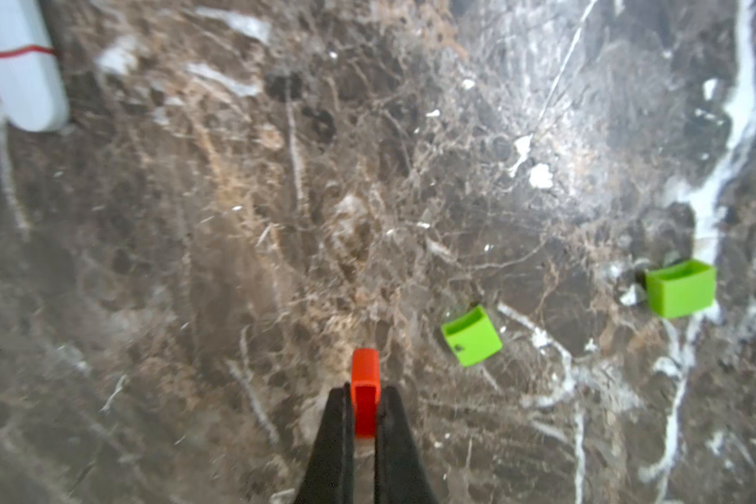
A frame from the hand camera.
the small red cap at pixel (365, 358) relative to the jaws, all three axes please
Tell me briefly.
Looks like 0.1 cm to the right, 1.3 cm up and 0.5 cm forward.
